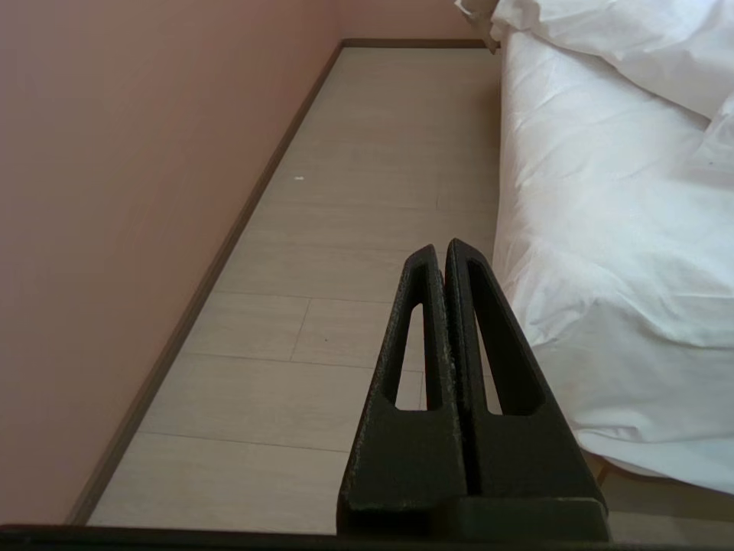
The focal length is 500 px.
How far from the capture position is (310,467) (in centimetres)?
91.6

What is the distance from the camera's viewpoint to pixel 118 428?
945 mm

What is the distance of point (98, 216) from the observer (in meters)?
0.858

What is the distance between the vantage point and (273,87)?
1634mm

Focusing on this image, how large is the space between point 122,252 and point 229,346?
327 millimetres

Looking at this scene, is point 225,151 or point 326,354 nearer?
point 326,354

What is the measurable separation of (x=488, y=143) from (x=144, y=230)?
126.6 centimetres

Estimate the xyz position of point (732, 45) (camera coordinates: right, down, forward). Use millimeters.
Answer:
(437, -275, 562)

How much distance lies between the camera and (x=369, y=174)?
169.5cm

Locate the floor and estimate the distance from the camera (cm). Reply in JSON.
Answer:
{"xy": [337, 191], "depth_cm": 162.1}

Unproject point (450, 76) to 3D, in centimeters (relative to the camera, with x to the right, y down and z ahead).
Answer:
(39.7, -93.1, 230.5)

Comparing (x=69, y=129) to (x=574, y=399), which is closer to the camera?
(x=574, y=399)

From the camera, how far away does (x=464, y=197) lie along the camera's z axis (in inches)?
61.76

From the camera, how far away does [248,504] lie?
2.848 ft

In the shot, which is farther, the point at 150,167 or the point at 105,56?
the point at 150,167

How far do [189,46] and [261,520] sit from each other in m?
0.978

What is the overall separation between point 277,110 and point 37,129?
102.7 centimetres

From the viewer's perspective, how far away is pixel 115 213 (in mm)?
902
